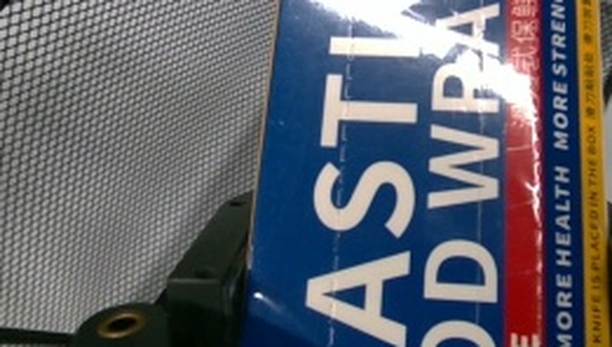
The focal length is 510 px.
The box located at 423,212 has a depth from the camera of 2.9 in.
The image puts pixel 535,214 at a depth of 2.8 in.
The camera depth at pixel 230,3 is 13.1 in.
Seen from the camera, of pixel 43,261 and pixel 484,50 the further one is pixel 43,261.
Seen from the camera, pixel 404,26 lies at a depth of 3.2 in.
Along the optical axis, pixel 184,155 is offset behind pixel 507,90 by 8.9 in.
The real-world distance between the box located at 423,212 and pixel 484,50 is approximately 1.1 in.
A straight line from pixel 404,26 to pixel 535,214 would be 1.4 in long.
